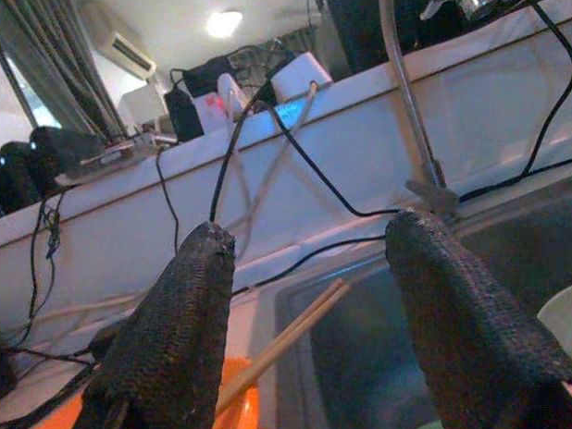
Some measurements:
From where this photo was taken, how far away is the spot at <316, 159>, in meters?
The spot at <316, 159> sits about 0.540 m away.
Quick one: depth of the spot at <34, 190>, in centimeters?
Depth: 58.6 cm.
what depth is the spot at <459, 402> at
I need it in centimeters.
The camera is 6.7 cm from the spot at <459, 402>.
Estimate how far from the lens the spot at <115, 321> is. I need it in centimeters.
Close to 56.3 cm.
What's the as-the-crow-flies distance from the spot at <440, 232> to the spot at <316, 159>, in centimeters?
Straight line: 46.2 cm.
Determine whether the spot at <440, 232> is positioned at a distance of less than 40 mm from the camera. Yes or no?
no
